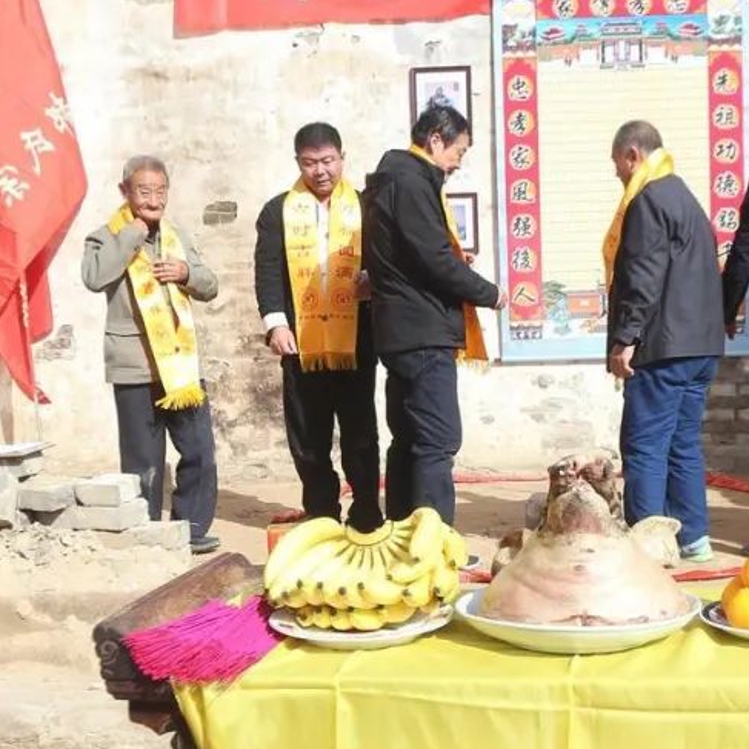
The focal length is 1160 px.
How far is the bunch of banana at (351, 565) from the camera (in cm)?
222.7
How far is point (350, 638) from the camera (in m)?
2.131
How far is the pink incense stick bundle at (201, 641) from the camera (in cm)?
208.0
